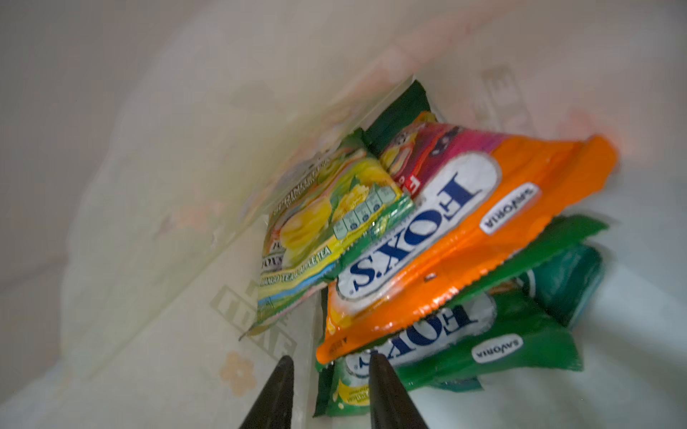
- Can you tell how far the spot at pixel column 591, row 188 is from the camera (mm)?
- Looks like 78 mm.
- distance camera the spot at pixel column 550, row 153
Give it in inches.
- The camera is 3.5 in from the spot at pixel column 550, row 153.
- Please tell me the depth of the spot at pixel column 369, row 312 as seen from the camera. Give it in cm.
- Approximately 10.9 cm.
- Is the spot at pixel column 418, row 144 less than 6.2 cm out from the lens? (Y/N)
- N
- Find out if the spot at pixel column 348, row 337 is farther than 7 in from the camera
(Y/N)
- N
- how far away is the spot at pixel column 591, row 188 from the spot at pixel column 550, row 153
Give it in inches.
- Best guess: 0.7 in.
